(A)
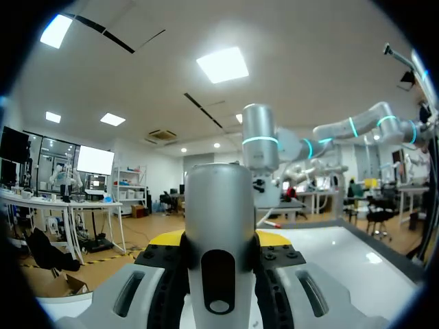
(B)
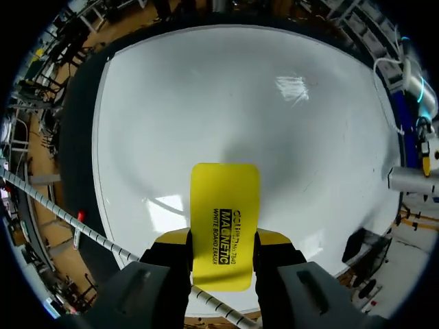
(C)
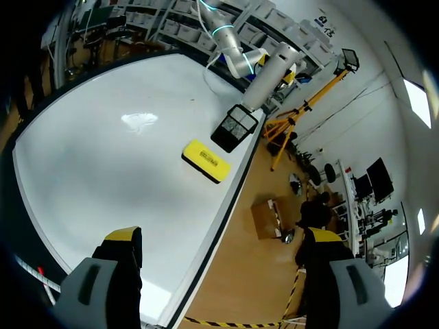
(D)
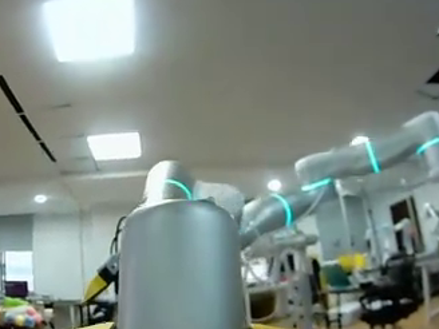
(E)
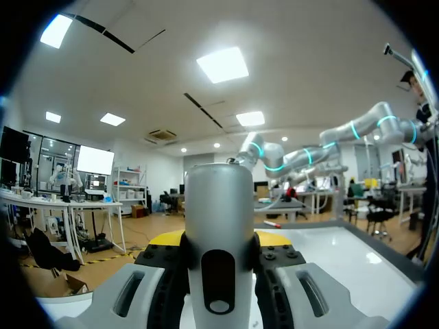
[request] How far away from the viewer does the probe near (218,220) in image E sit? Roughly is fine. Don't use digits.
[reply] eight centimetres
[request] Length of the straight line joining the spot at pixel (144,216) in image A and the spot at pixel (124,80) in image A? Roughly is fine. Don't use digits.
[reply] three hundred eighty-two centimetres
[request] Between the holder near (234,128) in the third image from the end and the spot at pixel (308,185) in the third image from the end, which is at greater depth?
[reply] the spot at pixel (308,185) in the third image from the end
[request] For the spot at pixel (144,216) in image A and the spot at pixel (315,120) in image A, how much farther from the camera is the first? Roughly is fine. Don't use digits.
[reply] eighty centimetres
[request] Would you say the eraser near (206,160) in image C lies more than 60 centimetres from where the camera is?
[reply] no
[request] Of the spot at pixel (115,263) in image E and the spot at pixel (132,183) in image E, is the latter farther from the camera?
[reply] yes
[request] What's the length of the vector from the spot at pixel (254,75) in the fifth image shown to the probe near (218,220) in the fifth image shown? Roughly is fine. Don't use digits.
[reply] two hundred thirty-nine centimetres
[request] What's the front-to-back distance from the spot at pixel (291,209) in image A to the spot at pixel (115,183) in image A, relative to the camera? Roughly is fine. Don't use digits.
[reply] two hundred thirteen centimetres
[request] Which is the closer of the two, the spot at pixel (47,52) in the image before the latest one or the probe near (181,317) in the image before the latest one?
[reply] the probe near (181,317) in the image before the latest one
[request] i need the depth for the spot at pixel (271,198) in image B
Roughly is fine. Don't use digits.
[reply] eighteen centimetres
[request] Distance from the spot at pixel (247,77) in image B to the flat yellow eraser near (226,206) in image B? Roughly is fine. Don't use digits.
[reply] nineteen centimetres
